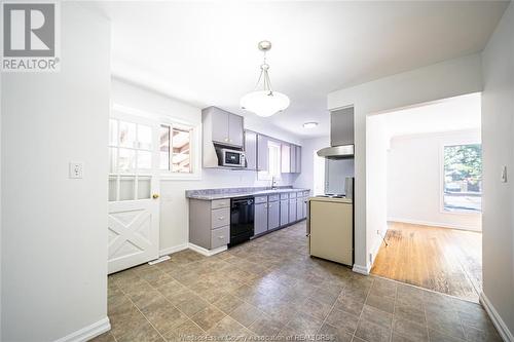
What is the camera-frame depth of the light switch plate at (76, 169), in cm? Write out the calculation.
Edges: (75, 161), (75, 178)
Actual size parallel to the image plane ≈ 12.4 cm
Apparent size = 178 - 161 = 17 px
Focal length ≈ 200 px
Depth = focal length × actual size / apparent size = 200 × 12.4 / 17 = 145.9 cm
